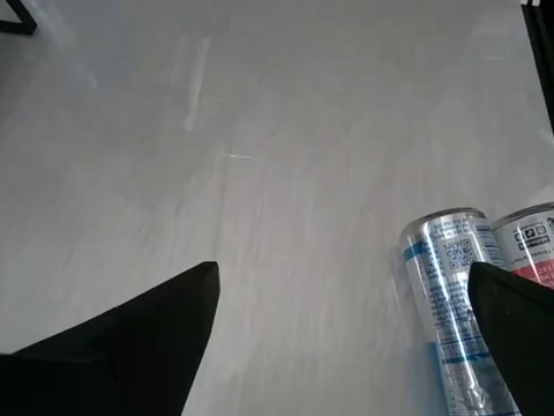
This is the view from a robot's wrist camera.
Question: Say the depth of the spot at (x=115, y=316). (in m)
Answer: Roughly 0.073 meters.

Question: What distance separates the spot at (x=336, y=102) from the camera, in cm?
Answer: Close to 29.9 centimeters.

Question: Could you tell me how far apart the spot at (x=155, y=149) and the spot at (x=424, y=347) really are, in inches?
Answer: 9.0 inches

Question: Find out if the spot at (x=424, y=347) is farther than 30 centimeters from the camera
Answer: No.

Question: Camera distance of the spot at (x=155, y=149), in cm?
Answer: Maybe 28.3 centimeters.

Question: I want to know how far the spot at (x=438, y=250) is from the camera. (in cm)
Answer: Roughly 19.5 centimeters from the viewpoint.

